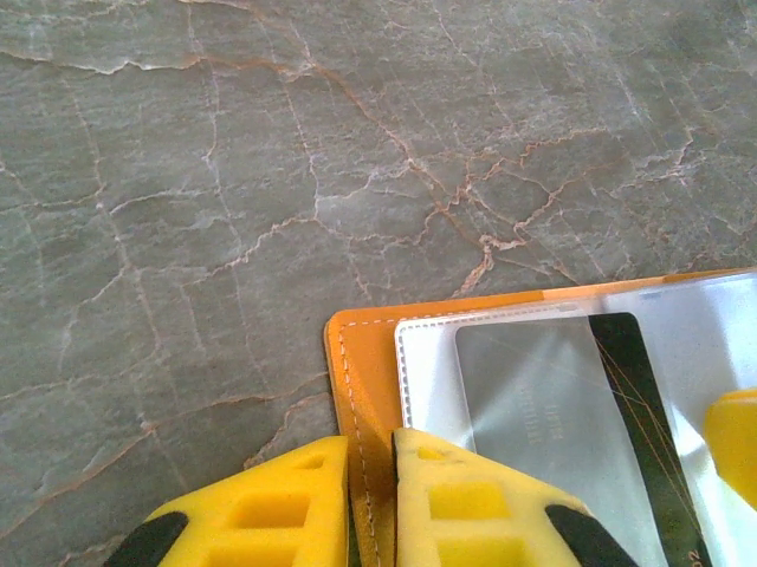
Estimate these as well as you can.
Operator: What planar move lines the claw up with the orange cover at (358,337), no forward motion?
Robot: The horizontal and vertical correction to target the orange cover is 0.2 inches to the left and 0.6 inches up.
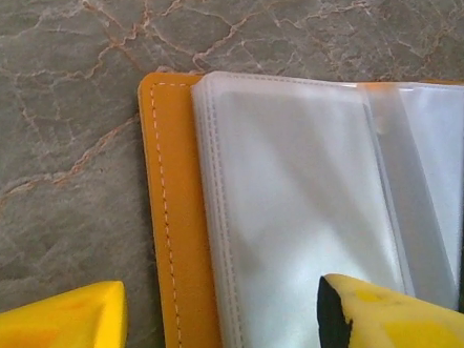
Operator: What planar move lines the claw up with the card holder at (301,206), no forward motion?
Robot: The horizontal and vertical correction to target the card holder at (301,206) is 0.8 inches to the right and 0.4 inches up.
